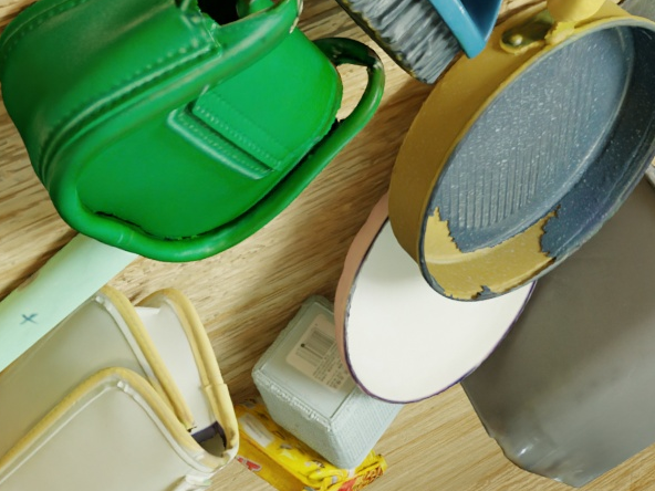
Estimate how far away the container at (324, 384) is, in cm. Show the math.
Opposite edges: (276, 338), (388, 427)
Physical span ≈ 10.8 cm
Span in pixels = √((388 - 276)² + (427 - 338)²) = 143 px
Focal length ≈ 1020 px
Distance from the camera = focal length · physical span / span in pixels = 1020 · 10.8 / 143 = 77.0 cm
